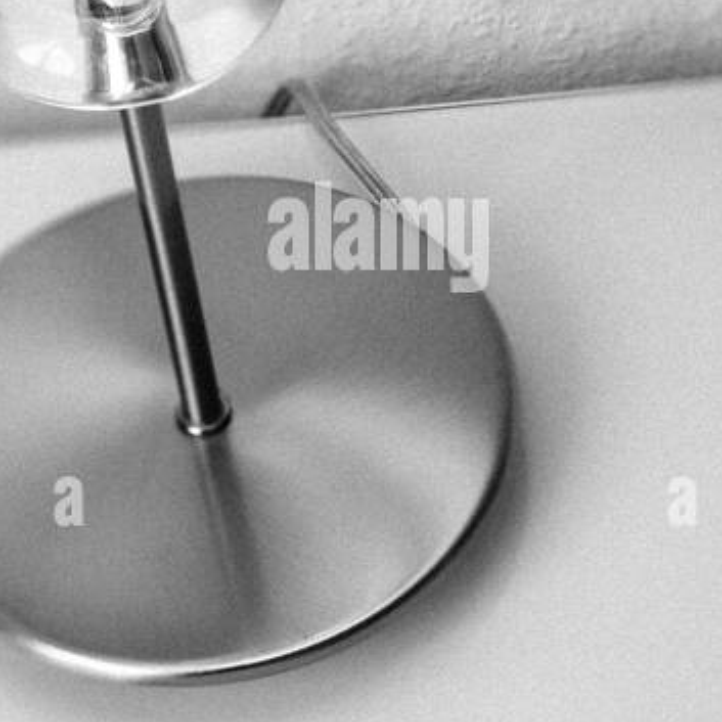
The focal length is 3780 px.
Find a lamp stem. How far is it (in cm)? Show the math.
Position in the image: (174, 273)
Edge pixels: (140, 107), (205, 436)
Size in the image = √((205 - 140)² + (436 - 107)²) = 335 px
Real size ≈ 8.0 cm
Distance = focal length × real size / size in the image = 3780 × 8.0 / 335 = 90.3 cm
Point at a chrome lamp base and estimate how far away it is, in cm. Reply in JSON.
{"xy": [164, 391], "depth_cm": 94.9}
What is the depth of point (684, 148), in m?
1.012
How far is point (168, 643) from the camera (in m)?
0.900
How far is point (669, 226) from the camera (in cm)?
99.5
